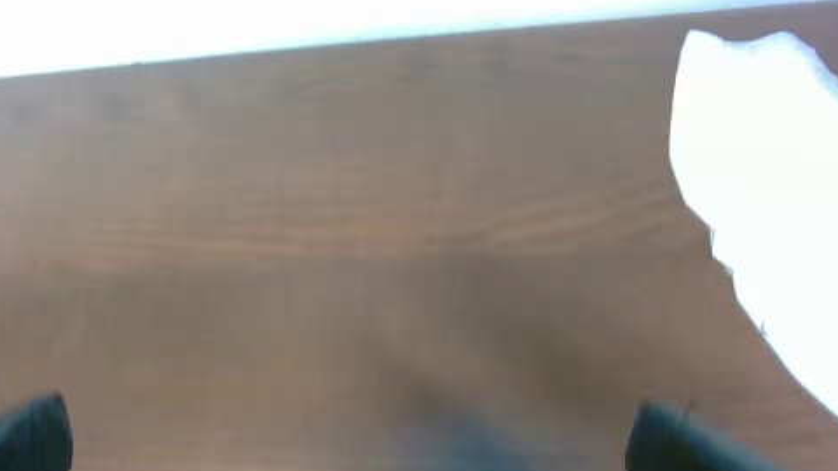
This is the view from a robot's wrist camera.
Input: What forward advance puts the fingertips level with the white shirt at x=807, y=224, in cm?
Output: 26.2 centimetres
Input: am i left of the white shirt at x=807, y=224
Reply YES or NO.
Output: YES
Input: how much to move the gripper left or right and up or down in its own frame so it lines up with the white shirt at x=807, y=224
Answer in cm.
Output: right: 29.3 centimetres, down: 7.1 centimetres
